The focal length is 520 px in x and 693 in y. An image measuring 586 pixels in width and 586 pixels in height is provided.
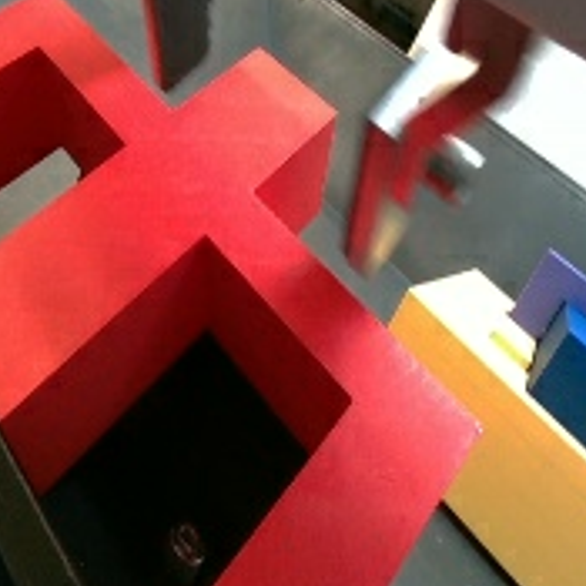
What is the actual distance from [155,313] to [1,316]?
32 mm

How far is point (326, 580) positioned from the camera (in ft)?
0.288

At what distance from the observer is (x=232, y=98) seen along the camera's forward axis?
139 mm

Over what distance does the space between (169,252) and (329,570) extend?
5.9 cm

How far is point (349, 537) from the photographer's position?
9.1 centimetres

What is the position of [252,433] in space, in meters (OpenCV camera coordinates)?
(-0.011, 0.029, 0.146)

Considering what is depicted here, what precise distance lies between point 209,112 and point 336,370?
6.3cm

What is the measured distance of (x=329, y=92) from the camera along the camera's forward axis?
594 mm

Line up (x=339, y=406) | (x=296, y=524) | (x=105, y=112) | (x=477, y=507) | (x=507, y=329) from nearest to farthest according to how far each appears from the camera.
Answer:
(x=296, y=524), (x=339, y=406), (x=105, y=112), (x=477, y=507), (x=507, y=329)

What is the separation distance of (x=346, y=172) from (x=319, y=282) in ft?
1.576

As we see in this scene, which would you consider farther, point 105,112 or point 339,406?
point 105,112

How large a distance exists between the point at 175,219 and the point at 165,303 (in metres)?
0.015

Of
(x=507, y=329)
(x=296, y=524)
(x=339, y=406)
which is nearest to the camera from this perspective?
(x=296, y=524)

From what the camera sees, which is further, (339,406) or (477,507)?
(477,507)

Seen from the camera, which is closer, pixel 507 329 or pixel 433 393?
pixel 433 393

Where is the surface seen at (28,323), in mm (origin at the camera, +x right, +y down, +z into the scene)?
(-54, 5, 101)

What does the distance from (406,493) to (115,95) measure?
103 millimetres

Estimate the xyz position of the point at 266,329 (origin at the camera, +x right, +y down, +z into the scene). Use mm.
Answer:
(-6, 6, 118)

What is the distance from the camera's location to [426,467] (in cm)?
9.9

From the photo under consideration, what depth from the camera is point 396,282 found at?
0.516 metres

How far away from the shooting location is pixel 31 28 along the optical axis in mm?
144

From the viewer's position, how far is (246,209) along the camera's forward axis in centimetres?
12.3

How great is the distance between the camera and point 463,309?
297 mm
